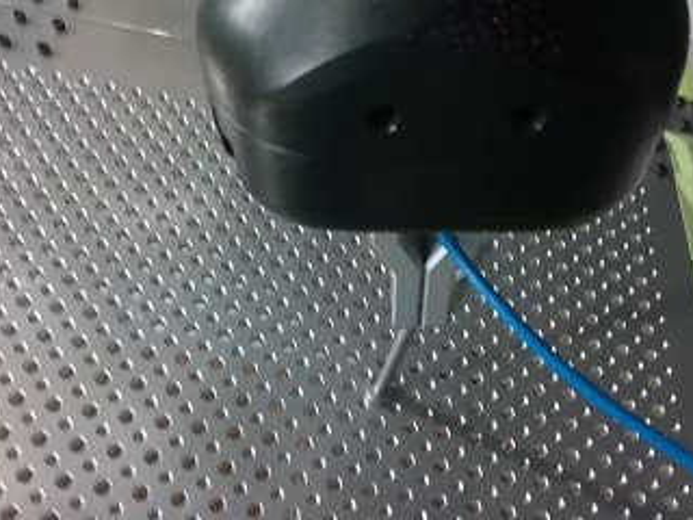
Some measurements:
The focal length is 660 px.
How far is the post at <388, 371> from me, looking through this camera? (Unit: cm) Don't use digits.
Thirty-seven centimetres
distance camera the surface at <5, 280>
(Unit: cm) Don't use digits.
Forty-one centimetres
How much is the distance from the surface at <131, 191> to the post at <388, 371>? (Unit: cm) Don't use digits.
Twenty-two centimetres
